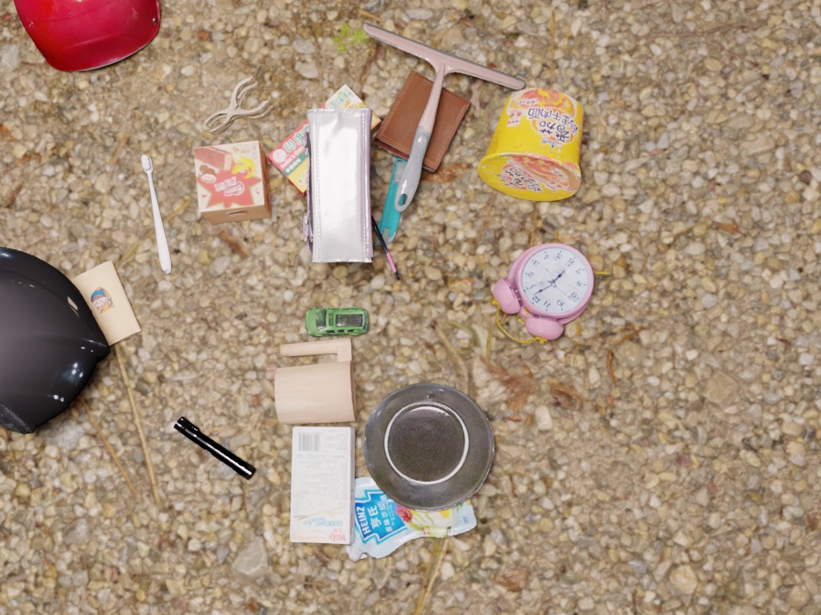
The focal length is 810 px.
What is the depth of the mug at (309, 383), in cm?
111.2
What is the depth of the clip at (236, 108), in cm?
118.0
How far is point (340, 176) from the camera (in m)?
1.034
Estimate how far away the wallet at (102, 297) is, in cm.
116.4
